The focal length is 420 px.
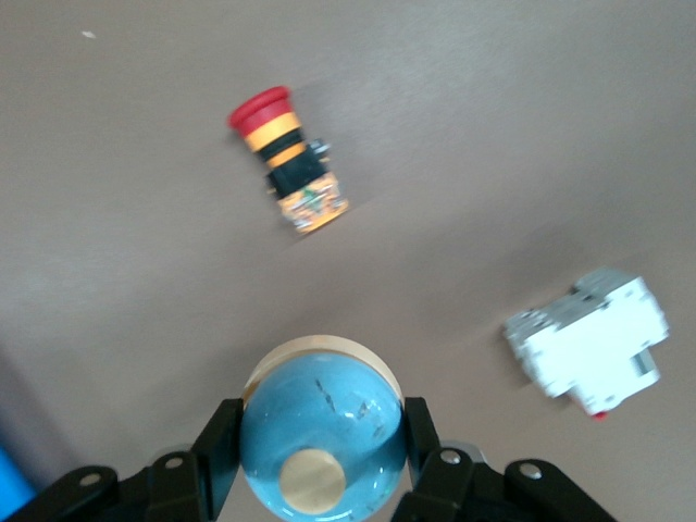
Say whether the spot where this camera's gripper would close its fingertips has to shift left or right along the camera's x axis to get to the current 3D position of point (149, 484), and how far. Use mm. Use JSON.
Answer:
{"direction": "left", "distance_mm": 39}

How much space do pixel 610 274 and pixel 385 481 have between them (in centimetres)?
20.5

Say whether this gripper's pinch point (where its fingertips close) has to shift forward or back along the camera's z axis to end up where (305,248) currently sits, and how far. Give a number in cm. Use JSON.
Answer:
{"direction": "forward", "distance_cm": 10.2}

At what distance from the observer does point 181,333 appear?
27.3cm

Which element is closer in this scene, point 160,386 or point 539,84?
point 539,84

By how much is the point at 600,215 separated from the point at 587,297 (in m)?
0.055

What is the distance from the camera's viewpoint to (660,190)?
266mm

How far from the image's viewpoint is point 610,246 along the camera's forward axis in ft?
0.892

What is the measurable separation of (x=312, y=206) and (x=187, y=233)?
0.086 meters

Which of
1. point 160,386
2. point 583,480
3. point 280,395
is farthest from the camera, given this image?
point 583,480

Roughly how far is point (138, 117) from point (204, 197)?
0.196ft

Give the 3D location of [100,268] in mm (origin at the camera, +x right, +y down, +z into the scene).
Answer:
(-158, 3, 264)

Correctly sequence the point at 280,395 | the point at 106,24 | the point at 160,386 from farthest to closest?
1. the point at 160,386
2. the point at 106,24
3. the point at 280,395

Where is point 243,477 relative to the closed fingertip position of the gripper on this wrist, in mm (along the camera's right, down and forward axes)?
(-64, 92, 130)

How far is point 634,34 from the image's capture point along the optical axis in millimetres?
248

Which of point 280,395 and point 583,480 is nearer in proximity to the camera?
point 280,395

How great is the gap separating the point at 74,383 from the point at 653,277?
15.38 inches

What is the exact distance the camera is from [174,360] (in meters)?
0.276

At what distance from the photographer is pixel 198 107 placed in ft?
0.817

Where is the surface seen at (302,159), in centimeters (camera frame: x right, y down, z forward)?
(-2.6, -5.6, 22.9)

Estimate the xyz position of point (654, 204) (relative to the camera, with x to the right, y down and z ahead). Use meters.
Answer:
(0.195, -0.037, 0.268)

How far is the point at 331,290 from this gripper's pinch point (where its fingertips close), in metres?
0.115

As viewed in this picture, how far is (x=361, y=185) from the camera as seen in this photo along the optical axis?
26.0 centimetres

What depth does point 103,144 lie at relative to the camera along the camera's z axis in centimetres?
25.1

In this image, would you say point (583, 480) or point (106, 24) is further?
point (583, 480)

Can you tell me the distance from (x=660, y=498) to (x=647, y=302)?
0.564 feet

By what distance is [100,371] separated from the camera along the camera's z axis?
0.906ft
